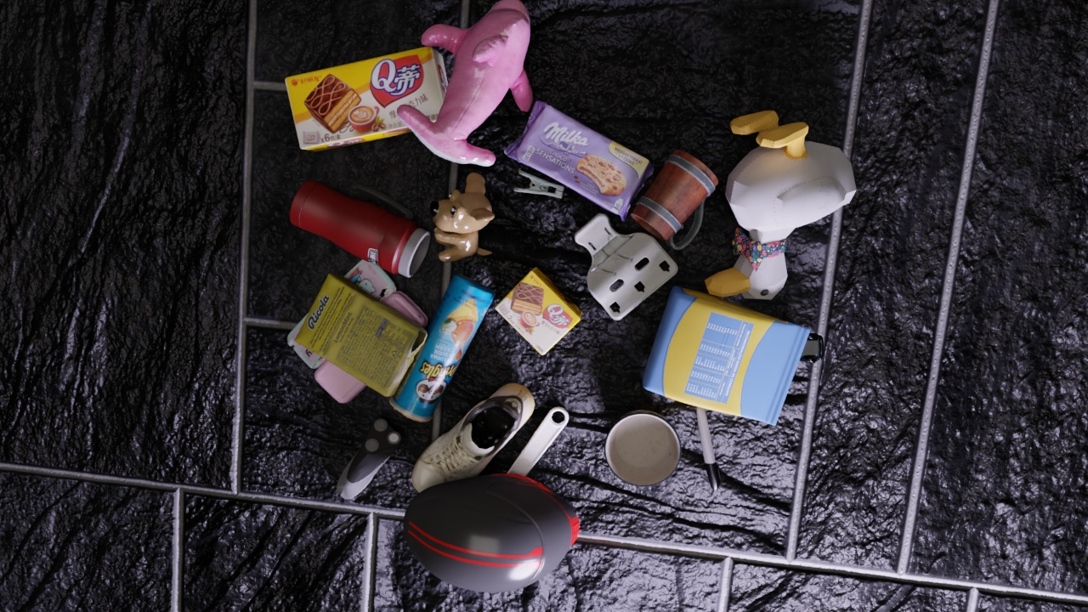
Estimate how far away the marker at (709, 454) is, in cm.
121.3
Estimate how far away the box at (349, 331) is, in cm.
122.8
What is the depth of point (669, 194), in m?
1.10
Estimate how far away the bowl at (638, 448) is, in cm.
119.8
